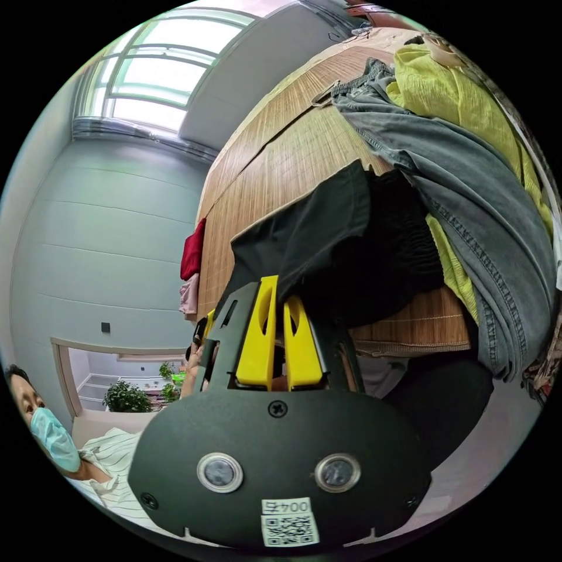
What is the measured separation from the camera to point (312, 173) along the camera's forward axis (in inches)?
15.02

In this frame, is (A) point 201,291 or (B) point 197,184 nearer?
(A) point 201,291

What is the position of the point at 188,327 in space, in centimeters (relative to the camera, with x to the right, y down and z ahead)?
(-117.7, 52.2, 176.5)

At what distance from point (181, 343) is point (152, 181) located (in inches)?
85.93

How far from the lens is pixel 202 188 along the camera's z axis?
2.052m

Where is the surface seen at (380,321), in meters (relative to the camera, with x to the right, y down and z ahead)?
(0.156, 0.059, 0.231)

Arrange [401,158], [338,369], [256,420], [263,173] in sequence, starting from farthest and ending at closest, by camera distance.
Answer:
[263,173] > [401,158] > [338,369] > [256,420]

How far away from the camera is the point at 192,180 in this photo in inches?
76.26

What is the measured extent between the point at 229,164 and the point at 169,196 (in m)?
1.415

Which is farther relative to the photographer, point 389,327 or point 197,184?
point 197,184

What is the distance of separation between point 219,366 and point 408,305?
255mm

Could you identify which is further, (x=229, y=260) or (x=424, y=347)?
(x=229, y=260)

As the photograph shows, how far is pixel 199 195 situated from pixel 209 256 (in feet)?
5.913

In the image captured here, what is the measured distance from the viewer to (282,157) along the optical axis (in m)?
0.494

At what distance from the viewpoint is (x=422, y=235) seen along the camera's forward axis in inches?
6.25

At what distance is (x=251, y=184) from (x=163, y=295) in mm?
1697

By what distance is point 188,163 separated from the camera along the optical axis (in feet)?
6.117

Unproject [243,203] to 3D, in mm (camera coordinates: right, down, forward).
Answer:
(-181, -362, 661)

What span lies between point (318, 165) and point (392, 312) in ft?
1.322

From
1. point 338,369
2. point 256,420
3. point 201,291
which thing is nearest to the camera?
point 256,420

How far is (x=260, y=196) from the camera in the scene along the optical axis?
1.834 ft

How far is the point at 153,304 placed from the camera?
1512mm

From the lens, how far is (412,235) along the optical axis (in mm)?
168
